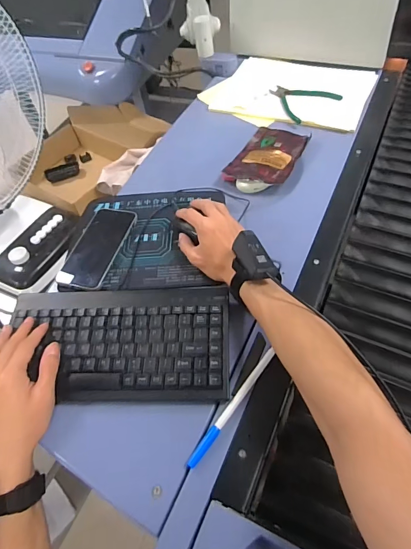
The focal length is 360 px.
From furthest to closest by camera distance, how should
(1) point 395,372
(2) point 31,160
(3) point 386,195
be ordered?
(2) point 31,160
(3) point 386,195
(1) point 395,372

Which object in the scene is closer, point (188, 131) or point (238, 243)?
point (238, 243)

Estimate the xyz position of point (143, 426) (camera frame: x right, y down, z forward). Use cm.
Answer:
(-7.0, 17.1, 40.8)

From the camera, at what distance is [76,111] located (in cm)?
121.2

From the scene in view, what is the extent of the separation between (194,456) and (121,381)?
0.119 meters

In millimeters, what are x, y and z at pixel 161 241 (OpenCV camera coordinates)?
(-70, -54, 576)

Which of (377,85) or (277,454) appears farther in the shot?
(377,85)

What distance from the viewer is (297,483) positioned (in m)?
0.373

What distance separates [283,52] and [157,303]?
717 millimetres

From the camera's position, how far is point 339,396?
0.959 ft

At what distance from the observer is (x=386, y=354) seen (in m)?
0.450

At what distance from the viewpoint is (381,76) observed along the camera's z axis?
0.802m

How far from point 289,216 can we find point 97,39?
1.268 meters

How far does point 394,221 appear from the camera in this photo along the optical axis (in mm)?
570

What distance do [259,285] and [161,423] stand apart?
0.196 m

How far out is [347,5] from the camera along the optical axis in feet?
2.471

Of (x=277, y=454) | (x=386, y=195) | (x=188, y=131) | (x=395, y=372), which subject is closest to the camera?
(x=277, y=454)

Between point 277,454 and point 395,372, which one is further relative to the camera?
point 395,372

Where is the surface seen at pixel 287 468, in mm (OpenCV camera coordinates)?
(87, 206, 382)

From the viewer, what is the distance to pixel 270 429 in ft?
1.310

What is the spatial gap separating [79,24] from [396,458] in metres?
1.661

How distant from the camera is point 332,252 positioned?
534mm

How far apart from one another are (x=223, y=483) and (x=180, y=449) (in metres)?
0.057
